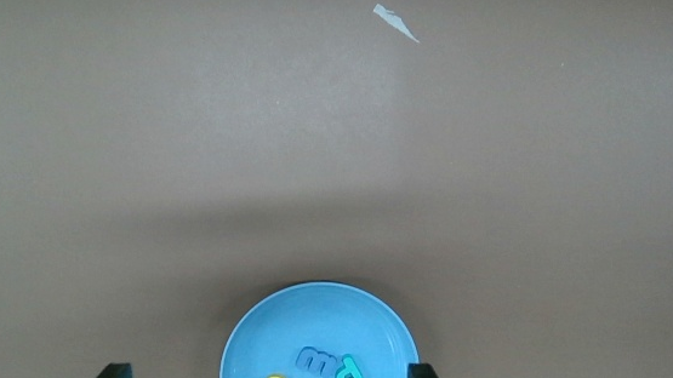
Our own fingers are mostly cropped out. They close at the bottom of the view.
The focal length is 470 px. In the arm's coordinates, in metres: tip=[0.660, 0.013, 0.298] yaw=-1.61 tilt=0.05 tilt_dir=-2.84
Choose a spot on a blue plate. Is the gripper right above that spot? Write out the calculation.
Blue plate: at (317, 358)
Spot straight below the gripper: (285, 217)
Error right in the image ≈ 0.030 m
Error up in the image ≈ -0.142 m
Image right, in the arm's axes = (cos(yaw), sin(yaw)) = (cos(-1.61), sin(-1.61)) = (-0.039, -0.999)
Image up, in the arm's axes = (-sin(yaw), cos(yaw)) = (0.999, -0.039)
Move = error right × image right + error up × image up = 0.030 × (-0.039, -0.999) + (-0.142) × (0.999, -0.039) = (-0.143, -0.024) m
Goal = tip + move = (0.660, 0.013) + (-0.143, -0.024) = (0.517, -0.011) m
Distance to move = √((-0.143)² + (-0.024)²) = 0.145 m
Lined up (within 0.02 m)? 0.145 ≥ 0.02, so no
